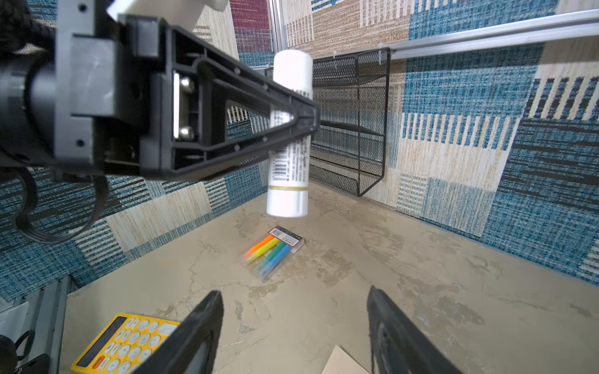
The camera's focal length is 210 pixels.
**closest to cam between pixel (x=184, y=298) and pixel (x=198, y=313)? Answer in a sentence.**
Comparing how far pixel (x=184, y=298) and pixel (x=198, y=313) are from the camera, the nearer is pixel (x=198, y=313).

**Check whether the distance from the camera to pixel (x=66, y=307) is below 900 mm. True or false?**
true

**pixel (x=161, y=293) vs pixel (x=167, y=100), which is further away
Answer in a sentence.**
Between pixel (x=167, y=100) and pixel (x=161, y=293), the one that lies farther from the camera is pixel (x=161, y=293).

